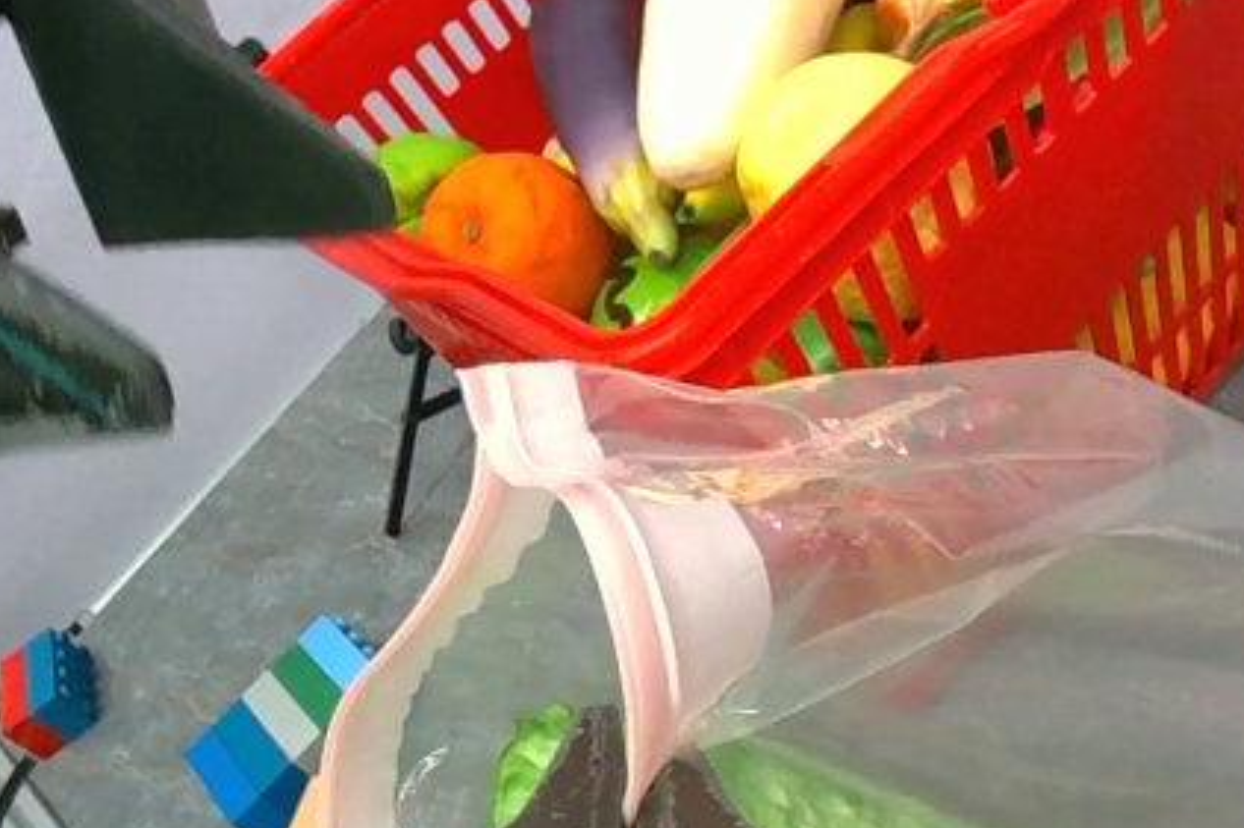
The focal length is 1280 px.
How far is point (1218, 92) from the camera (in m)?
0.397
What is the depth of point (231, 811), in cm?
58.4
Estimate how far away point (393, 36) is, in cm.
52.7
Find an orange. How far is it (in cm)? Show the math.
Pixel: (517, 228)
Opposite edges: (441, 184), (614, 259)
Span in the image = sqrt((614 - 441)**2 + (259 - 184)**2) = 189 px
Physical span ~ 6.9 cm
Depth = focal length * physical span / span in the image = 1280 * 6.9 / 189 = 46.7 cm
